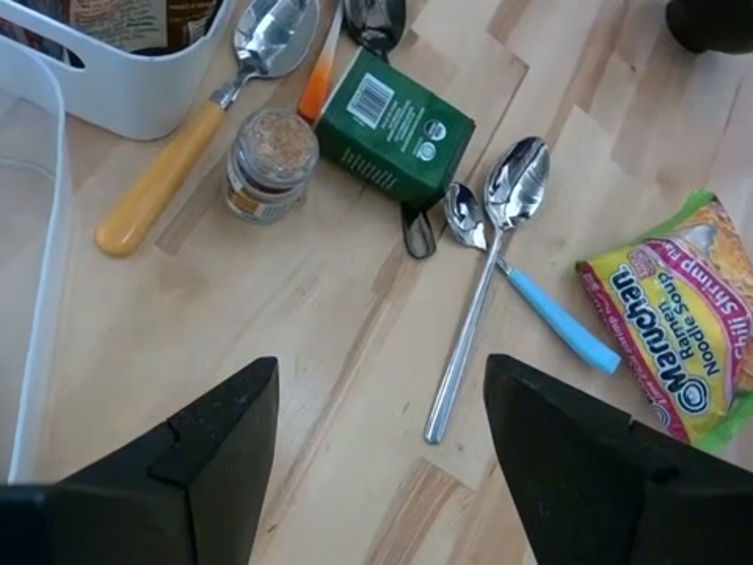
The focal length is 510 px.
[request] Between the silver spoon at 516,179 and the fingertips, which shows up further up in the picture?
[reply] the silver spoon at 516,179
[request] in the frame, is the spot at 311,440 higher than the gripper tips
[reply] no
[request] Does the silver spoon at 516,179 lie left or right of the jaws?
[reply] right
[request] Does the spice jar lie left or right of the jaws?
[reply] left
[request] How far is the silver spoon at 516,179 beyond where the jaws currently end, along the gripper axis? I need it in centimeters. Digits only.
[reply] 22.5
